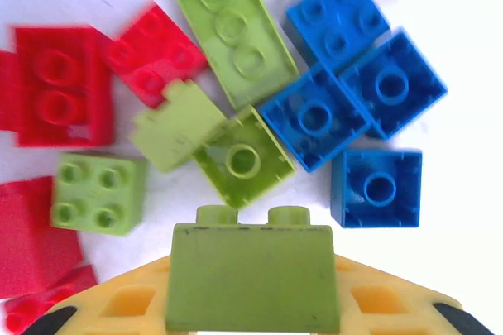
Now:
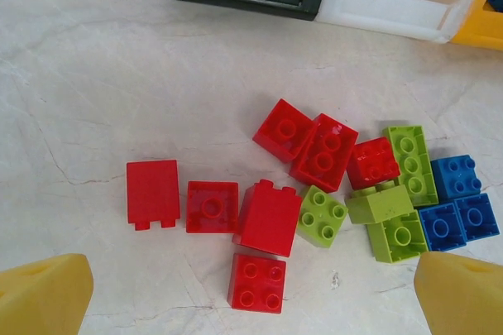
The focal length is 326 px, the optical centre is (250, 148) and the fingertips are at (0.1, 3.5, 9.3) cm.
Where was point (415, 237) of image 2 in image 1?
[271, 152]
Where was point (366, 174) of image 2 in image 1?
[138, 89]
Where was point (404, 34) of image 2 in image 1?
out of view
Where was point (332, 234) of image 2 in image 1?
[112, 218]
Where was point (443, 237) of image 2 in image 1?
[324, 132]
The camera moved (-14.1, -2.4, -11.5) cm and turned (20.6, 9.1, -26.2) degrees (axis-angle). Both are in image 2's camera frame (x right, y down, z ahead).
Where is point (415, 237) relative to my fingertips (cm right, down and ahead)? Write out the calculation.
In image 1: (271, 152)
Lens distortion: small
Corrected for the turn = (271, 152) rotated by (-20.6, -9.1, 26.2) degrees = (188, 269)
Parallax in x = 188 − 415 = -227 px
Pixels from centre = 188 − 250 = -62 px
Depth = (focal length × move right − pixels from centre × move ahead) ÷ parallax = (326 × (-14.1) − (-62) × (-11.5)) ÷ (-227) = (-4596.6 − 713) ÷ (-227) = -5309.6 ÷ (-227) = 23.4 cm
Right of the camera ≈ 12.0 cm
Down from the camera ≈ 6.5 cm
From the fingertips = (right, down, depth) − fingertips = (12.0, 6.5, 23.4) − (0.1, 3.5, 9.3) = (11.9, 3.0, 14.1) cm
Between the fingers? no
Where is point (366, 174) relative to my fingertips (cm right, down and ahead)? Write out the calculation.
In image 1: (138, 89)
Lens distortion: small
Corrected for the turn = (138, 89) rotated by (-20.6, -9.1, 26.2) degrees = (95, 146)
Parallax in x = 95 − 366 = -271 px
Pixels from centre = 95 − 250 = -155 px
Depth = (focal length × move right − pixels from centre × move ahead) ÷ parallax = (326 × (-14.1) − (-155) × (-11.5)) ÷ (-271) = (-4596.6 − 1782.5) ÷ (-271) = -6379.1 ÷ (-271) = 23.5 cm
Right of the camera = (x − centre x) × depth ÷ focal length = (366 − 250) × 23.5 ÷ 326 = 8.4 cm
Down from the camera = (y − centre y) × depth ÷ focal length = (174 − 148) × 23.5 ÷ 326 = 1.9 cm
From the fingertips = (right, down, depth) − fingertips = (8.4, 1.9, 23.5) − (0.1, 3.5, 9.3) = (8.3, -1.6, 14.2) cm
Between the fingers? no
